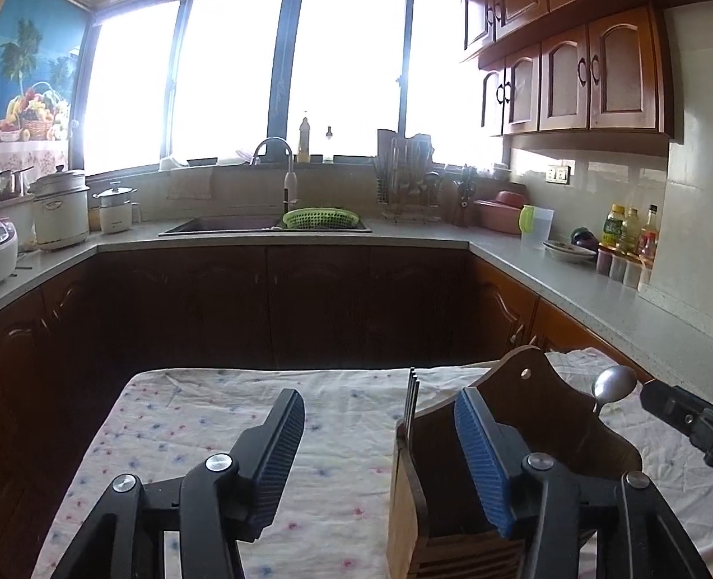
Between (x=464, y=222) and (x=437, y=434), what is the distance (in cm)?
165.2

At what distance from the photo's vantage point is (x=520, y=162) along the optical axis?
1.914 m

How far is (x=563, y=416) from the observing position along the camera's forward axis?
0.586 feet

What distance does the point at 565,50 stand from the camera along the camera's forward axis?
91.2 centimetres

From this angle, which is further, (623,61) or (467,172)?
(467,172)

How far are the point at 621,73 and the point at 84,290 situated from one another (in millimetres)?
2015

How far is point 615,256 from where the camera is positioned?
3.020 feet

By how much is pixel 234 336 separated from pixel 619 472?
1.311m

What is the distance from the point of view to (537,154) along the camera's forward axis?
5.602ft

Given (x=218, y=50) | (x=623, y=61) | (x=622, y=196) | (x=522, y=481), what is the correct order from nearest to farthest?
(x=522, y=481), (x=623, y=61), (x=622, y=196), (x=218, y=50)

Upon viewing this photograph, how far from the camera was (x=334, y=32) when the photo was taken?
5.173 ft

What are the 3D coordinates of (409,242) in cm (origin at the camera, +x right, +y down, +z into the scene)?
(19.2, -17.1, 124.7)

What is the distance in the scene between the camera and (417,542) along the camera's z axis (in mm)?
123

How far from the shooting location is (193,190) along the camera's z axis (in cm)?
160.9

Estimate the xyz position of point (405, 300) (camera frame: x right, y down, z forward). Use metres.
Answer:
(0.186, 0.041, 1.321)

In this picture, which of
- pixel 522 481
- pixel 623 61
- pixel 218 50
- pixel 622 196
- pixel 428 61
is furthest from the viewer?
pixel 428 61

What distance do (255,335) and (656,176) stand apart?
1.657 meters

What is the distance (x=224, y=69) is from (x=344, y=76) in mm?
687

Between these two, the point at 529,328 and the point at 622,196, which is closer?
the point at 529,328

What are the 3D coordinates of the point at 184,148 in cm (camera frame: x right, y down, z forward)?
(-98.0, -80.4, 168.3)

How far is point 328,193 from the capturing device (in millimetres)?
1672

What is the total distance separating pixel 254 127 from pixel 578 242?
171.7cm

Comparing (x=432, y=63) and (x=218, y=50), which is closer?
(x=218, y=50)
